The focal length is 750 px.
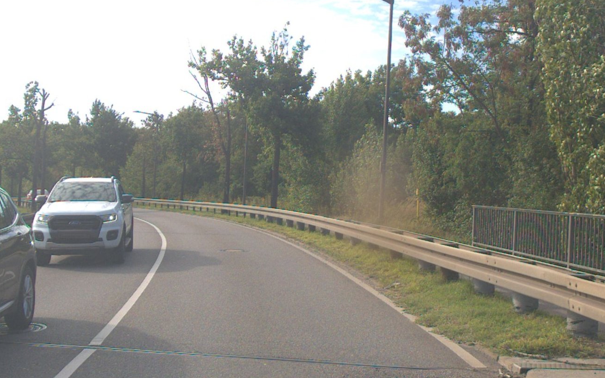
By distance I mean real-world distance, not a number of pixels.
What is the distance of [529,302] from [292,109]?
2442 centimetres

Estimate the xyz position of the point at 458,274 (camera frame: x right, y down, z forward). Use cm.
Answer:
(227, 118, 1097)

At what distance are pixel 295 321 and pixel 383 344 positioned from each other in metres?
1.57

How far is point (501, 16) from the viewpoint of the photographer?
18.8 meters

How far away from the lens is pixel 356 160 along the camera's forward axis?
3947cm

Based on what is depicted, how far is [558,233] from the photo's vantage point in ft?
52.1

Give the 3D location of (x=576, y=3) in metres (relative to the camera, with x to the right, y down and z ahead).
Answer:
(4.61, -2.98, 12.70)

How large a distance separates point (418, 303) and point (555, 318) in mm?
1980

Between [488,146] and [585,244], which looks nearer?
[585,244]

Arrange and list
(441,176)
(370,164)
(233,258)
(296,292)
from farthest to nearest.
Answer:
(370,164), (441,176), (233,258), (296,292)

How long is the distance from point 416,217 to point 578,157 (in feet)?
35.8

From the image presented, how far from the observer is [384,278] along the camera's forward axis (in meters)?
12.2

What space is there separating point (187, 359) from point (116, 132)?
2857 inches

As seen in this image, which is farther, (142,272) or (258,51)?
(258,51)

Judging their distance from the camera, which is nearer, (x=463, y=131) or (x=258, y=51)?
(x=463, y=131)

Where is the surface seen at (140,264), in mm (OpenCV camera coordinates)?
(-3415, 1529, 15859)

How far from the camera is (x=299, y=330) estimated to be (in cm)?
831

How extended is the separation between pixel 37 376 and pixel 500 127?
58.7 ft

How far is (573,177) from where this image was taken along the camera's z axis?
1457 cm

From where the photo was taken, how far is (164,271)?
1458 centimetres

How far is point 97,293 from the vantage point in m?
11.6

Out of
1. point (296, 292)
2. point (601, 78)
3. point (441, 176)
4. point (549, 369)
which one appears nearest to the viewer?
point (549, 369)

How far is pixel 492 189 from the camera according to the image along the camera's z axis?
83.1ft
